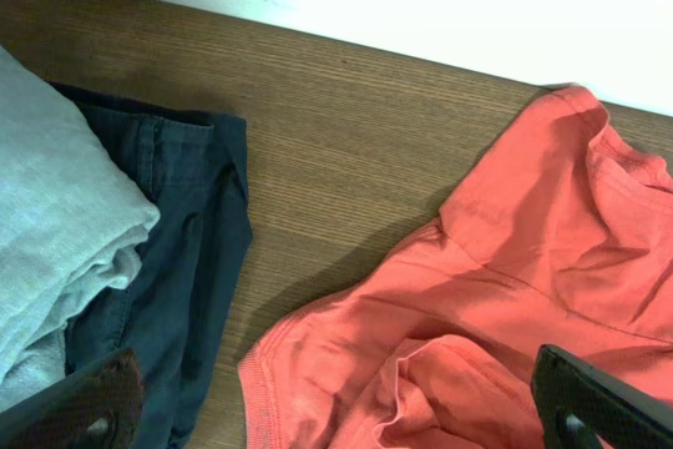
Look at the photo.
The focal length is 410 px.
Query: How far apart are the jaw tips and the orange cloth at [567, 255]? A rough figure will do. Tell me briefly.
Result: About 251 mm from the orange cloth.
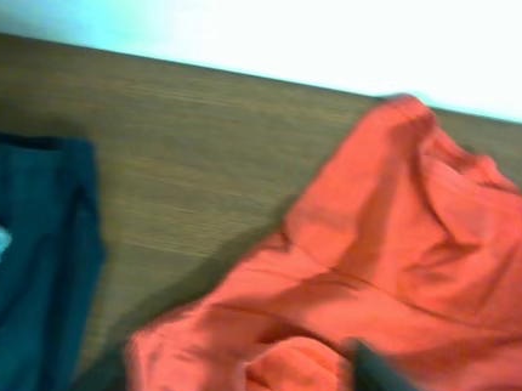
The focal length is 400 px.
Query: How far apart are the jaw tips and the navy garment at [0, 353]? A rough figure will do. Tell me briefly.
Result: About 208 mm from the navy garment at [0, 353].
